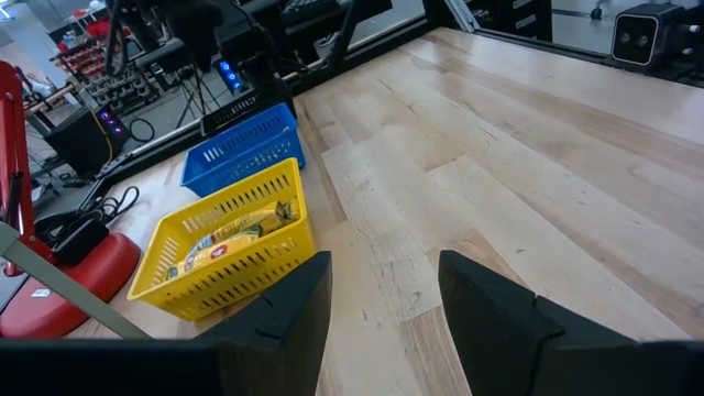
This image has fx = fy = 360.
With x increasing rightward, is the step dx from the yellow basket at (221, 282) to the image centre positive?
(A) no (B) yes
B
With pixel x increasing to the right, is the yellow basket at (221, 282)'s x-coordinate minus the image centre's x negative or positive?
(A) negative (B) positive
A
